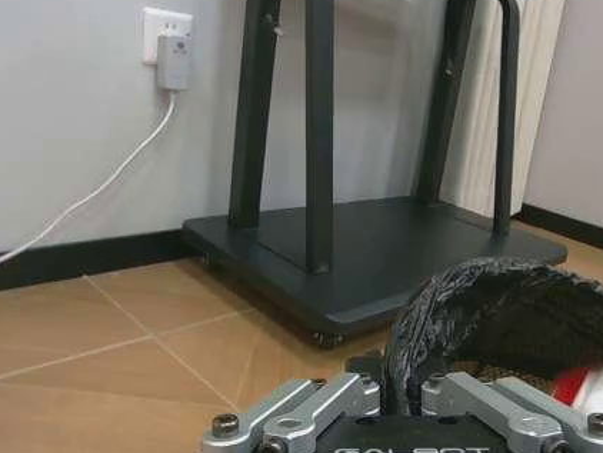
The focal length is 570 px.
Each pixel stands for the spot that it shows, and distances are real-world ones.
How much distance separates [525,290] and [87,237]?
83.6 cm

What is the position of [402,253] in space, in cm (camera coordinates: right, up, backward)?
(18.4, -5.0, -101.8)

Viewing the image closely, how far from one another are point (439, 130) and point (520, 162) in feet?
1.324

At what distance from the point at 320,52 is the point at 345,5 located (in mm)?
414

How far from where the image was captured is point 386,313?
2.595 feet

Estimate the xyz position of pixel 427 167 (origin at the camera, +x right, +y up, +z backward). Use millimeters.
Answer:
(301, 139, -1327)

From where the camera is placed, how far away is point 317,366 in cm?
79.0

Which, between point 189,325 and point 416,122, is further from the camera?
point 416,122

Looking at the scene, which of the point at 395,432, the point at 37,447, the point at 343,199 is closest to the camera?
the point at 395,432

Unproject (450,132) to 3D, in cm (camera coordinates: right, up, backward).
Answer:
(35.0, 22.1, -130.0)

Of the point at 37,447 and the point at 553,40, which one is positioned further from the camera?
the point at 553,40

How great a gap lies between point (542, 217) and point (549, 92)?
1.197 ft

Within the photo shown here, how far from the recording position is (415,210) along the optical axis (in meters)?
1.304

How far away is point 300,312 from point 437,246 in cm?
40.3

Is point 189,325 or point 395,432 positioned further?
point 189,325

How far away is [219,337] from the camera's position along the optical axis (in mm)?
833

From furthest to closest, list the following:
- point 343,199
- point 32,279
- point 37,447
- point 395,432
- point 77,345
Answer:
1. point 343,199
2. point 32,279
3. point 77,345
4. point 37,447
5. point 395,432

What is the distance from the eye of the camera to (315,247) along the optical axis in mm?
856

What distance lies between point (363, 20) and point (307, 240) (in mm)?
593

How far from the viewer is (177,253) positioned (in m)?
1.074

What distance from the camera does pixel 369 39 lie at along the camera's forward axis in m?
1.242

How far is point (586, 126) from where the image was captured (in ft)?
4.874

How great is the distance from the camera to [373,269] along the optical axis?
924mm
